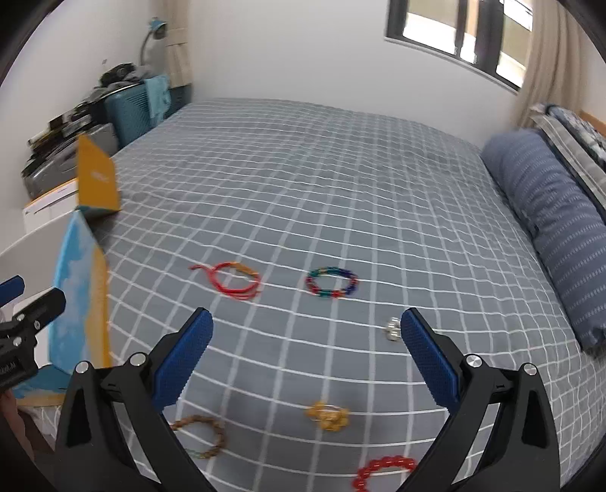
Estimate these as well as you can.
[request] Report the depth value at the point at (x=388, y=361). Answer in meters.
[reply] About 0.233 m from the camera.
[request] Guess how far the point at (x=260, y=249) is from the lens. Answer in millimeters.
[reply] About 350 mm from the camera.
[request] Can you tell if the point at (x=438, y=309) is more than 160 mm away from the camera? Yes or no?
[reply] Yes.
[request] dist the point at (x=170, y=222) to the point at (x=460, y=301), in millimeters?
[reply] Close to 516 mm.
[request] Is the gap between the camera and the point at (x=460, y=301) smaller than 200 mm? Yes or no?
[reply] No.
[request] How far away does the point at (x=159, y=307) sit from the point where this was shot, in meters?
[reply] About 0.249 m from the camera.
